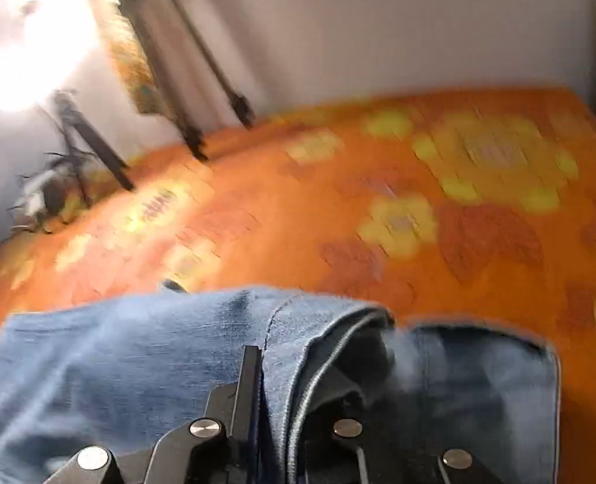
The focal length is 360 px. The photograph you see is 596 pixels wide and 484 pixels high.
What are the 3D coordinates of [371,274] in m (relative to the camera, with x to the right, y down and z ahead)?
(0.056, 0.024, 0.268)

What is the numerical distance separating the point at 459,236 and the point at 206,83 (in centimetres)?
42.0

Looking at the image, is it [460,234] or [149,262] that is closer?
[460,234]

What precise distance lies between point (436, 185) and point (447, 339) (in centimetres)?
18.5

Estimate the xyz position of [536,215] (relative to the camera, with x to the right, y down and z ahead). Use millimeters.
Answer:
(203, -26, 257)

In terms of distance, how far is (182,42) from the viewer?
1.458 ft

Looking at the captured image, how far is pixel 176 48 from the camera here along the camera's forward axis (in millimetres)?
455

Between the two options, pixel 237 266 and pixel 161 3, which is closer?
pixel 237 266

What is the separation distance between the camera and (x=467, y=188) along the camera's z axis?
0.30 metres

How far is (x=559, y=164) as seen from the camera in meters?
0.29

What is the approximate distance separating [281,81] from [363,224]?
0.958 feet

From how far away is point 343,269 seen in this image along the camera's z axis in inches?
10.97

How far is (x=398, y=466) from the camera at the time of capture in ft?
0.21

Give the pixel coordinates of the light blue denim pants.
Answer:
[128,365]

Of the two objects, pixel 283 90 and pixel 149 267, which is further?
pixel 283 90

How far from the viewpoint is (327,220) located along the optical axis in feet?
1.07

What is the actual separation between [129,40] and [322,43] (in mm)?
272

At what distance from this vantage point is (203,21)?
425 mm
